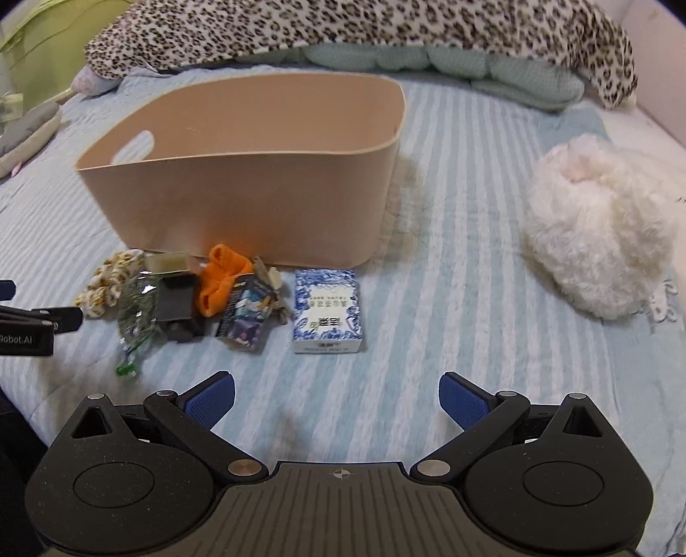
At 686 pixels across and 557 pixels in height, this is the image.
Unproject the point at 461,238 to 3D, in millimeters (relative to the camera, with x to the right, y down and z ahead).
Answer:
(117, -61, 296)

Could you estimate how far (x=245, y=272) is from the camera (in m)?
0.25

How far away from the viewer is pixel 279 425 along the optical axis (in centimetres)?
20.4

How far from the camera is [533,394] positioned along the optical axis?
210 mm

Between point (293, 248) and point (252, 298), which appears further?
point (293, 248)

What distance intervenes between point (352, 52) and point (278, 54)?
186 millimetres

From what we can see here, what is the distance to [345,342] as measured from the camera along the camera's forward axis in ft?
0.72

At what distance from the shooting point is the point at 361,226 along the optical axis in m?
0.23

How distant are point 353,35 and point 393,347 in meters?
0.68

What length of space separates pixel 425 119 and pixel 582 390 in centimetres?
45.2

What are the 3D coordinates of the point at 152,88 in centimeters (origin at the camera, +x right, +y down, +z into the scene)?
(-51.5, -57.8, 61.1)

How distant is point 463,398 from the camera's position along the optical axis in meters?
0.11

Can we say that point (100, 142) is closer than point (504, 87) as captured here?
Yes

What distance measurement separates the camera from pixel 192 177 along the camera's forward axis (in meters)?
0.19

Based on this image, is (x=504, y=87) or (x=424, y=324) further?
(x=504, y=87)

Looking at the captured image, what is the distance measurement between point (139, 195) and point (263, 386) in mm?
182

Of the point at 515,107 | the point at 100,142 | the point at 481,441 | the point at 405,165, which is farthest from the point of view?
the point at 515,107

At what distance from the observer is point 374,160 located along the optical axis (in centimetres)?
18.0

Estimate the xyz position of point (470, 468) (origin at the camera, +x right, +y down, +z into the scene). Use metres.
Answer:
(0.028, 0.036, 0.059)

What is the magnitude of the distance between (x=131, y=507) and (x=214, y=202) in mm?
209

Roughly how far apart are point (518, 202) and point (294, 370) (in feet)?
1.05

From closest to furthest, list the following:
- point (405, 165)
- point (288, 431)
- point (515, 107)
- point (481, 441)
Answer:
point (481, 441) < point (288, 431) < point (405, 165) < point (515, 107)

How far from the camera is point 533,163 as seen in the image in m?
0.40
